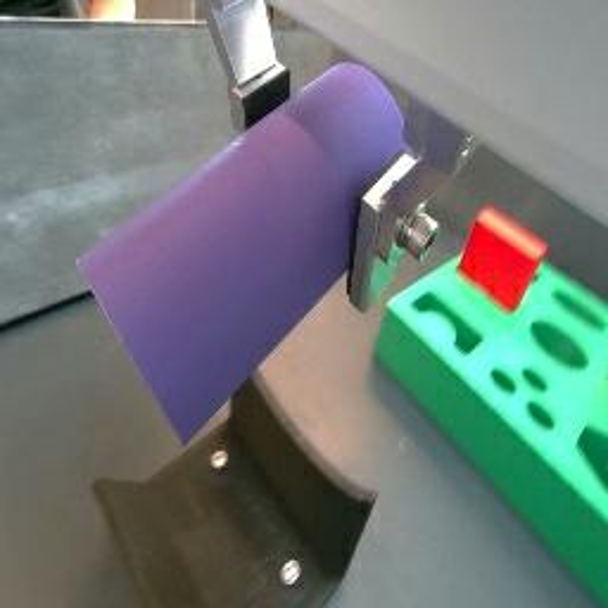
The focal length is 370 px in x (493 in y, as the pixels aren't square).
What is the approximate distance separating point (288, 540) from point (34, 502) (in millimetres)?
165

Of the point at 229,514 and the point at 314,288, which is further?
the point at 229,514

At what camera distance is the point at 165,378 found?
0.098m

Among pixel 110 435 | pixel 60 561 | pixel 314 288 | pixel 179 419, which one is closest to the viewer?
pixel 179 419

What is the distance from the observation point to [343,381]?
0.345m

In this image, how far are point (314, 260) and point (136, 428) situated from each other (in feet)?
0.713

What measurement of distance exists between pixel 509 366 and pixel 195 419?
29.8 cm

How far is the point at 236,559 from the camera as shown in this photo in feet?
0.752

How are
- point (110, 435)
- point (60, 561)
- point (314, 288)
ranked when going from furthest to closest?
1. point (110, 435)
2. point (60, 561)
3. point (314, 288)

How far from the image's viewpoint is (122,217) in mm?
376

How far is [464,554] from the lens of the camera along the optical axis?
0.860 ft

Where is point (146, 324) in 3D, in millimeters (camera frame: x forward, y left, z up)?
(97, 40, -4)

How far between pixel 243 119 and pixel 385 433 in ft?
0.783

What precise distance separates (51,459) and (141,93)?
298 mm

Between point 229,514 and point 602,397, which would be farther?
point 602,397

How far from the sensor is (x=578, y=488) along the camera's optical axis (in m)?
0.251

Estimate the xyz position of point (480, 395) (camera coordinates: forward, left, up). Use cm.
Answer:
(29.2, -14.6, -5.4)

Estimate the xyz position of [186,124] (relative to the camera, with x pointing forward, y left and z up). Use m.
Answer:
(0.435, 0.130, 0.159)

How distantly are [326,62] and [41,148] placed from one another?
0.424 meters

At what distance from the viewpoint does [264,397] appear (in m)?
0.244

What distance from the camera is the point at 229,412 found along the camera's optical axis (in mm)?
289

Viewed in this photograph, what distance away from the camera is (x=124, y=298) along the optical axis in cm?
9.7
